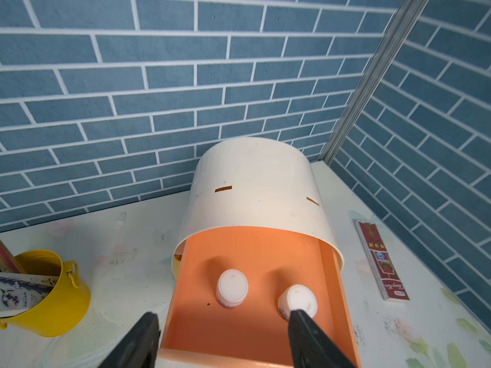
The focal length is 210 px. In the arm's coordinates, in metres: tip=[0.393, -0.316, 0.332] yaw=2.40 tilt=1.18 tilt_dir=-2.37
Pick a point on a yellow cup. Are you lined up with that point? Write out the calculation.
Yellow cup: at (53, 305)
Spot straight below the gripper: (199, 367)
Offset right in the image ≈ -0.217 m
Offset up in the image ≈ 0.060 m
Image right, in the arm's axes = (cos(yaw), sin(yaw)) = (cos(2.40), sin(2.40)) = (-0.737, 0.675)
Image up, in the arm's axes = (-sin(yaw), cos(yaw)) = (-0.675, -0.737)
Move = offset right × image right + offset up × image up = -0.217 × (-0.737, 0.675) + 0.060 × (-0.675, -0.737) = (0.119, -0.191) m
New position = tip + move = (0.393, -0.316) + (0.119, -0.191) = (0.512, -0.507) m
Distance to move = √(0.119² + (-0.191)²) = 0.225 m
Lined up (within 0.02 m)? 0.225 ≥ 0.02, so no
